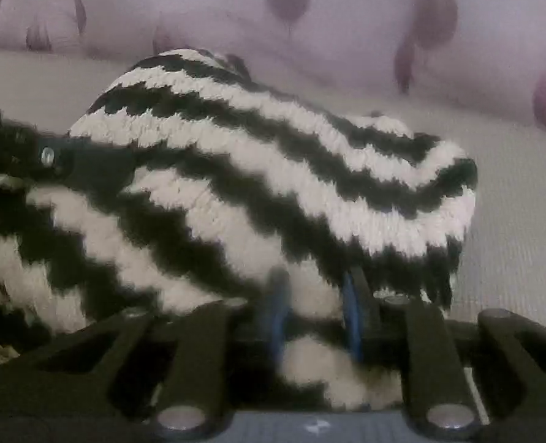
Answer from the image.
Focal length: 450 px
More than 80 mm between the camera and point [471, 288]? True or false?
true

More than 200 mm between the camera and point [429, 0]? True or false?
true

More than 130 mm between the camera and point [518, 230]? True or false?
true

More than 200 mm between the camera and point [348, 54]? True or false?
true

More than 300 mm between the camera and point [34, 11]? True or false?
true

